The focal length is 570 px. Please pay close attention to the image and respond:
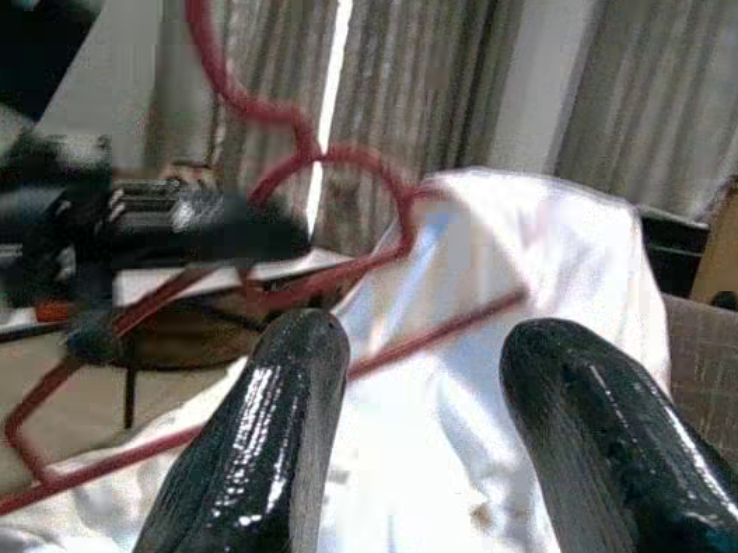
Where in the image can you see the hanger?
(289,170)

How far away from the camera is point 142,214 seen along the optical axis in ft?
0.60

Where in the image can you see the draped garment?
(493, 431)

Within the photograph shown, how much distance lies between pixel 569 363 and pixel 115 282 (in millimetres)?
152

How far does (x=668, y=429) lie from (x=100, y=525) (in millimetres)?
329

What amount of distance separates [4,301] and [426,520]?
0.21m

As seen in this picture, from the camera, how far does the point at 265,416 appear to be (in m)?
0.07

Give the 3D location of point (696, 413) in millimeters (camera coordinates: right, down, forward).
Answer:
(331, 139, 564)

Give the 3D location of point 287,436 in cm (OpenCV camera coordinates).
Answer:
(-0.9, 1.8, 6.5)

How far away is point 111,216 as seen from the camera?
0.575 feet

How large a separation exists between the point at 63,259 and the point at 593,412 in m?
0.16

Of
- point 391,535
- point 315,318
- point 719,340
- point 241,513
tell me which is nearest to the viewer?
point 241,513

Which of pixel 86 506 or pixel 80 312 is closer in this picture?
pixel 80 312

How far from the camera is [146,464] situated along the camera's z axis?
0.35 metres

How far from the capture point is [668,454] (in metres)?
0.06

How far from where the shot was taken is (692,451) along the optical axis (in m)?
0.06

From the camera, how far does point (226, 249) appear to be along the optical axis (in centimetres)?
20.5

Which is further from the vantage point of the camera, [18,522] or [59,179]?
[18,522]

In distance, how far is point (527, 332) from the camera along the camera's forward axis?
0.09 metres
